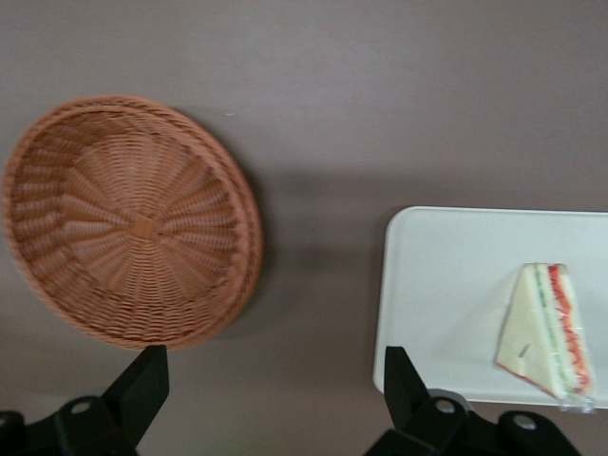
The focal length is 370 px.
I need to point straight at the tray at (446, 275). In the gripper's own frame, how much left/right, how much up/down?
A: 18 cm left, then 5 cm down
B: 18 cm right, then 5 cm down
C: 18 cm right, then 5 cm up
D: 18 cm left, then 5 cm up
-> B
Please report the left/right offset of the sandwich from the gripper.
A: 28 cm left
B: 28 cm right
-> B
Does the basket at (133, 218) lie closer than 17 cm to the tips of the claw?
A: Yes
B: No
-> B
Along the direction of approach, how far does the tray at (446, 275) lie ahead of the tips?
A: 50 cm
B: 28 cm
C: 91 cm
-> B
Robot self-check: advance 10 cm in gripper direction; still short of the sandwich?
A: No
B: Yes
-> B
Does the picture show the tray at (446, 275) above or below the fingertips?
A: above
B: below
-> A
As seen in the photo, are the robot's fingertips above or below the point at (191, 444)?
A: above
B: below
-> A
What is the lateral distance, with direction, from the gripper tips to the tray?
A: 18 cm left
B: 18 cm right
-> B
